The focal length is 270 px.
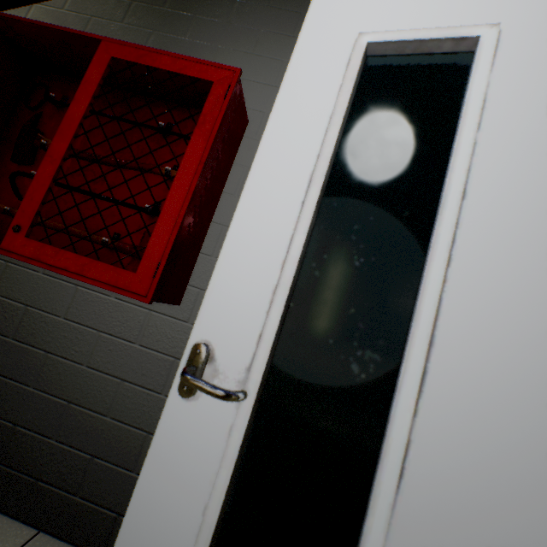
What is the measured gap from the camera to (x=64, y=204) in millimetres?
1411

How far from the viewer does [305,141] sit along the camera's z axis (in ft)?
2.29

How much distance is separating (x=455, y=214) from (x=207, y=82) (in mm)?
1140

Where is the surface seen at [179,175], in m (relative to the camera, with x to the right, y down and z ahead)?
(-0.37, -0.39, 1.09)

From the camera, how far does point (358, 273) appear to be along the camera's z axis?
60 centimetres

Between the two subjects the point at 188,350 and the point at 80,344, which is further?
the point at 80,344

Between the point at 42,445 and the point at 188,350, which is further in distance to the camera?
the point at 42,445

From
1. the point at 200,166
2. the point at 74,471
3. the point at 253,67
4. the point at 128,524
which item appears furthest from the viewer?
the point at 253,67

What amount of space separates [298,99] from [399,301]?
0.59 meters

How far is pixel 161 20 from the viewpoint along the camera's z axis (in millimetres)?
1604

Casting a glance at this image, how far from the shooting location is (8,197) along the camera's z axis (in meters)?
1.43

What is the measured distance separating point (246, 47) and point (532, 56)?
1440mm

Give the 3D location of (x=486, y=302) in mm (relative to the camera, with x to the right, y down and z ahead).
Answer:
(389, 54, 499)

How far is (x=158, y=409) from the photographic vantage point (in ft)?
4.01

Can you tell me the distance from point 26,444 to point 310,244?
1.57 meters

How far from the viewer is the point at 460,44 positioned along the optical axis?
643 mm

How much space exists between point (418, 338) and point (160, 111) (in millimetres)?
1650

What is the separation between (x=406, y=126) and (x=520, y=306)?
1.52 ft

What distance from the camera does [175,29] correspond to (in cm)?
159

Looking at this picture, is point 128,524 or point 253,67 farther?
point 253,67

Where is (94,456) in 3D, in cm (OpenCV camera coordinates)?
(-79, 81, 120)

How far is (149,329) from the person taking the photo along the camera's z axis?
50.7 inches

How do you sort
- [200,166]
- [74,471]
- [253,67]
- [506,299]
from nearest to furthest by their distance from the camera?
[506,299] → [200,166] → [74,471] → [253,67]
